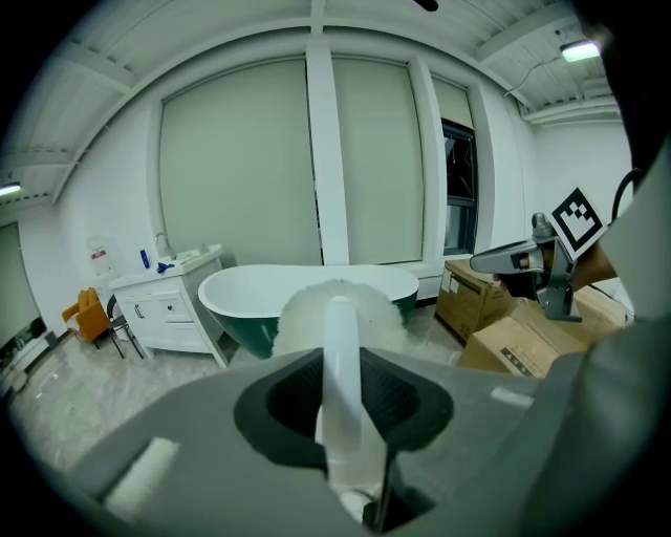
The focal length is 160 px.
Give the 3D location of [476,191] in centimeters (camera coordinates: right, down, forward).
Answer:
(161.0, -92.7, 137.7)

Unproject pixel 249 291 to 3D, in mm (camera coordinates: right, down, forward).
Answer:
(-594, 135, 973)

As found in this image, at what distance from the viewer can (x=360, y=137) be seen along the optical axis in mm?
1053

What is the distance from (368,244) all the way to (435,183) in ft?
2.615

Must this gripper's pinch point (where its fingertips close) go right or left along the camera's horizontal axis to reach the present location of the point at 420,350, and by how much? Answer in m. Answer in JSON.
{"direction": "right", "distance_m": 0.578}

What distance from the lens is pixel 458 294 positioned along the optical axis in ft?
3.141

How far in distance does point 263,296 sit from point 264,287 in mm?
60

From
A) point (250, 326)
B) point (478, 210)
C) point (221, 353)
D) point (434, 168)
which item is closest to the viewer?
point (250, 326)

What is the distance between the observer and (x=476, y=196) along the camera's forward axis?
1.398 metres

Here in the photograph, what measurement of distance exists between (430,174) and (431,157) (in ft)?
0.480

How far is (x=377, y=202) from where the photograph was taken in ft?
4.131

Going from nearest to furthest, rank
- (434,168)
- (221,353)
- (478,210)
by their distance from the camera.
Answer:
(221,353) < (434,168) < (478,210)

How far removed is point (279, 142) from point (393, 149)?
93.2cm

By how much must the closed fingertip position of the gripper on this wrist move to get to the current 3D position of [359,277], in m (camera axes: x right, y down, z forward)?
(0.154, -0.003, 1.099)

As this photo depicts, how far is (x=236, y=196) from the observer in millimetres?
1073

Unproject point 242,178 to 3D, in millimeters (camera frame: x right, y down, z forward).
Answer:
(-749, -726, 1033)

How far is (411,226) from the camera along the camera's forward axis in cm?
136.4

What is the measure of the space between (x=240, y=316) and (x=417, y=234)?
1515mm

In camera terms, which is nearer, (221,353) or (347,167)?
(221,353)

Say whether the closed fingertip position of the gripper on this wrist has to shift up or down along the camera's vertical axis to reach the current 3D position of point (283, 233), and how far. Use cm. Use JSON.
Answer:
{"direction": "up", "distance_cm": 35.8}

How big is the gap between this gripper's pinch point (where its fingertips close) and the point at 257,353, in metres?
0.738

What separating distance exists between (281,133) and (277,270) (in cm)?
106.5

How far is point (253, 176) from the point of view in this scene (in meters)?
1.043

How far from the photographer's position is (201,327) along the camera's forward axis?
0.778 meters

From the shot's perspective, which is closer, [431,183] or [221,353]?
[221,353]

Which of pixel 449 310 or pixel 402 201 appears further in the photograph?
pixel 402 201

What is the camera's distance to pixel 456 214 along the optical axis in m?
1.573
